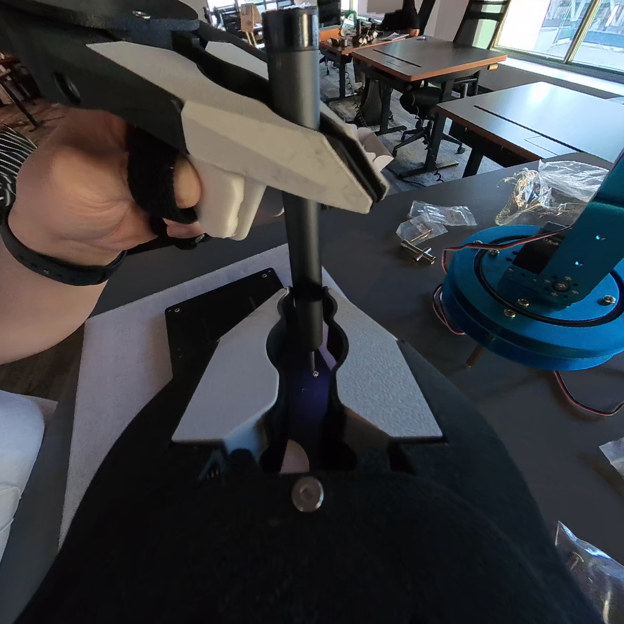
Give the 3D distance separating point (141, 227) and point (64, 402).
~0.207 meters

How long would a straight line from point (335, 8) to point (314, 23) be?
~6.795 meters

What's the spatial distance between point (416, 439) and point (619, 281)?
~0.221 meters

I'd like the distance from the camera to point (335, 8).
~4.503 meters

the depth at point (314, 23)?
~0.074 meters

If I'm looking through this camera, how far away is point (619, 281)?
~0.177 meters

